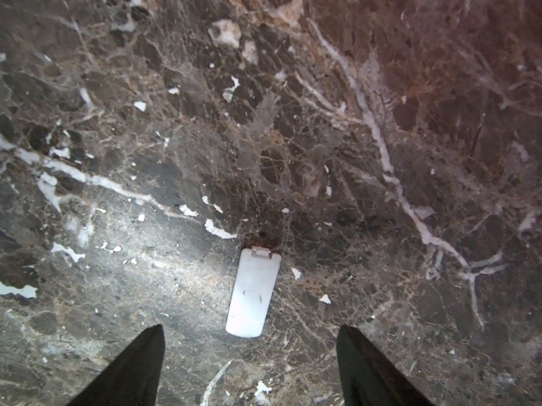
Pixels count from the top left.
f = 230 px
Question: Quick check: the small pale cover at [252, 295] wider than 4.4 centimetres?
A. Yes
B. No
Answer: B. No

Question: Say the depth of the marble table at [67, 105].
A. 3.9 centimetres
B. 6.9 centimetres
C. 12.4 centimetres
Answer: C. 12.4 centimetres

